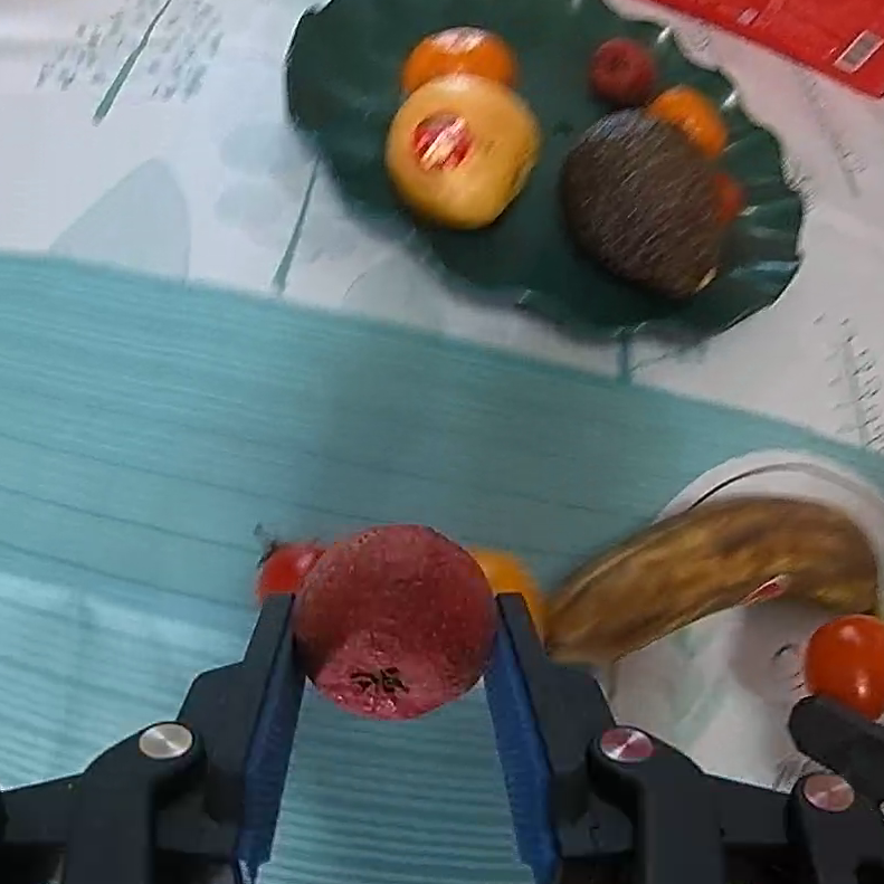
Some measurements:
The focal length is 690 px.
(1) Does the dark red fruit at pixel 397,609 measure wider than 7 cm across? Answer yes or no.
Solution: no
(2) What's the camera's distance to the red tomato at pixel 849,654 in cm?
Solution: 13.9 cm
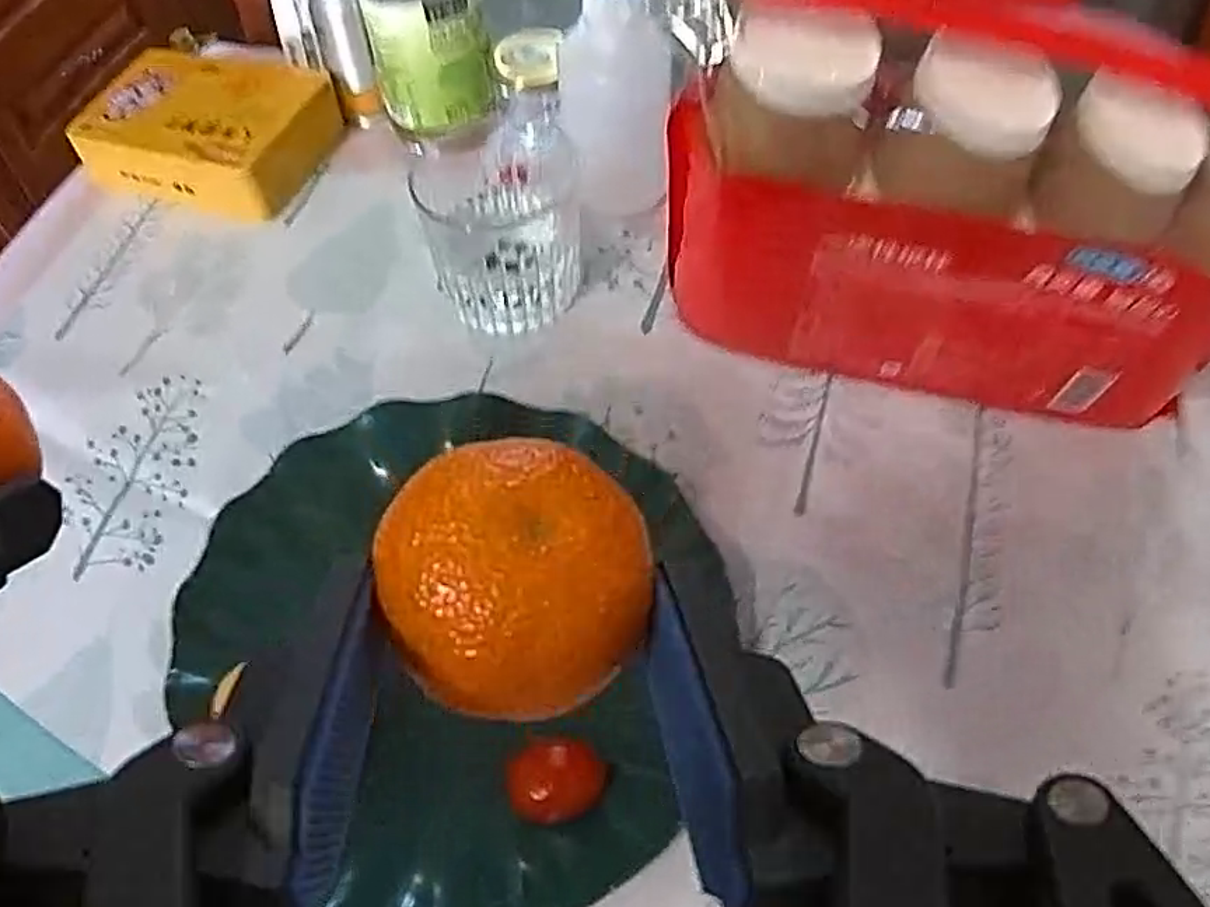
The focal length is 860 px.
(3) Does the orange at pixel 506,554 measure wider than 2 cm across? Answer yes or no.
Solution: yes
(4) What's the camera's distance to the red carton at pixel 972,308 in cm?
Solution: 32.7 cm
